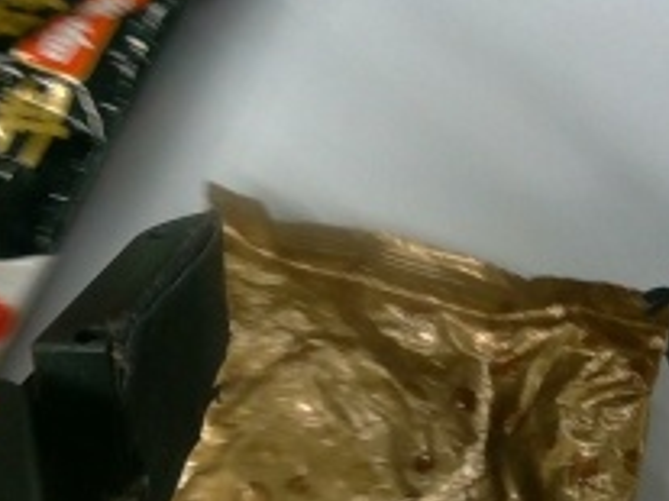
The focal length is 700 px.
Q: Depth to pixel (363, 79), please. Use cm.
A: 17.6cm.
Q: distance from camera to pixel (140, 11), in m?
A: 0.160m.
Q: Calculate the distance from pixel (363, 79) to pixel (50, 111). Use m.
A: 0.073m.
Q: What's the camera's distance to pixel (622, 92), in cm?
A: 16.4cm.
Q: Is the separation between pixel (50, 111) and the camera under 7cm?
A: No.
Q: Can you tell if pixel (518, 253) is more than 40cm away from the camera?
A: No.
